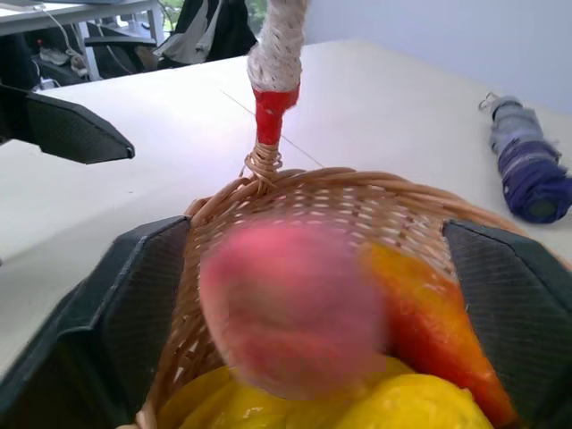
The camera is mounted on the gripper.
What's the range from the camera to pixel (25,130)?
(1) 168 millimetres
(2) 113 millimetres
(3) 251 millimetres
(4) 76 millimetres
(1)
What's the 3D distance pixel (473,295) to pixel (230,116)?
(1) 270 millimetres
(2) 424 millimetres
(2)
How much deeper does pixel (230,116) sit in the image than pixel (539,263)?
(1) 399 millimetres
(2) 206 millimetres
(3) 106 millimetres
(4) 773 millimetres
(1)
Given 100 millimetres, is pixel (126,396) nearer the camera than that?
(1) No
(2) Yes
(2)
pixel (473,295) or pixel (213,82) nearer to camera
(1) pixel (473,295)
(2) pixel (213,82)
(1)
